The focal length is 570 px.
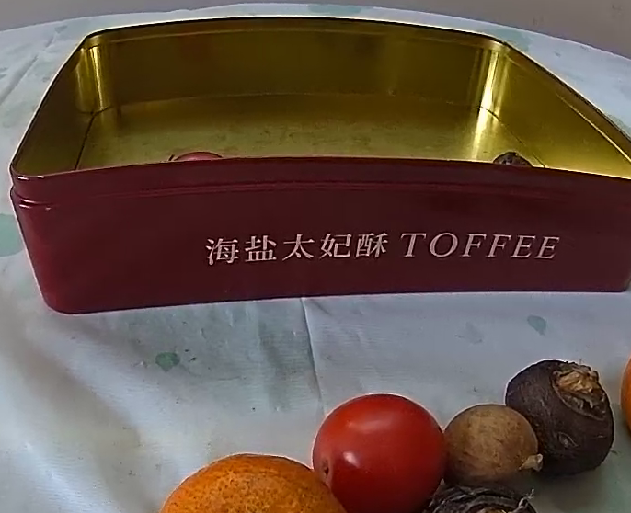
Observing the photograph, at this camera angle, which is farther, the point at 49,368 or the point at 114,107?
the point at 114,107

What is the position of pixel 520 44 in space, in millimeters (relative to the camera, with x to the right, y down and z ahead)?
(201, -218, 510)

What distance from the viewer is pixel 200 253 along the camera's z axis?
0.169 metres

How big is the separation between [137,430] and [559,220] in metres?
0.152

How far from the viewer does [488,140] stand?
31.1 cm

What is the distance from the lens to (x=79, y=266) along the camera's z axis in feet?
0.532

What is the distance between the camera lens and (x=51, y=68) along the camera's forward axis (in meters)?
0.382

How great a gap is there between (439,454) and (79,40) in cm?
45.2

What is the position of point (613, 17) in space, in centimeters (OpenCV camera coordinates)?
(40.8, -35.4, 65.7)

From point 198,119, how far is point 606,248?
20.9cm

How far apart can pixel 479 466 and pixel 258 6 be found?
0.484 meters

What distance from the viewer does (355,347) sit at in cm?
17.2

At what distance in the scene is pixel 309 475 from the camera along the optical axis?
105 mm

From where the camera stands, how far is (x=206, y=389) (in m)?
0.154

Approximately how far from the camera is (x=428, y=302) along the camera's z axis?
0.192m

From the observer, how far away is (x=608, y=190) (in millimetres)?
180

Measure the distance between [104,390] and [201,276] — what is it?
0.154 feet

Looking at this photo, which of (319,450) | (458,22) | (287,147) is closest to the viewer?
(319,450)

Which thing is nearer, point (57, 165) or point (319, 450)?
point (319, 450)

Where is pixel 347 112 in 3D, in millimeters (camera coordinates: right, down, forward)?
(19, -83, 316)

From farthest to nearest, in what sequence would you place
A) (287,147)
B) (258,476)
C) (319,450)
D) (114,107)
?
(114,107), (287,147), (319,450), (258,476)

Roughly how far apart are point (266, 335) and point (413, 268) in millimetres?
54

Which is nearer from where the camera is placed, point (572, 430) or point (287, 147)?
point (572, 430)
